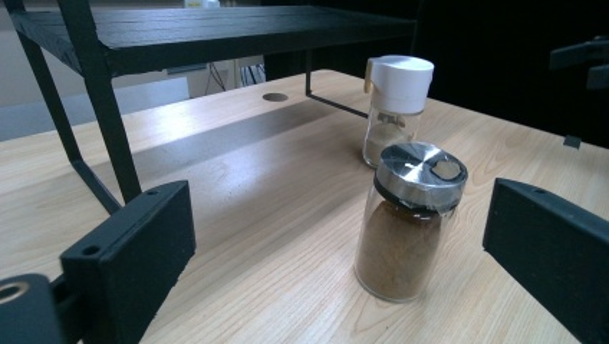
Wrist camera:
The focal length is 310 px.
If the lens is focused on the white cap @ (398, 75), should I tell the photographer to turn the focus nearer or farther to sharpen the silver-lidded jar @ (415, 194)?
nearer
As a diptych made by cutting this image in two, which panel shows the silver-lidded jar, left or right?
right
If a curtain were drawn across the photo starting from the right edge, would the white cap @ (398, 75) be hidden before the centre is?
yes
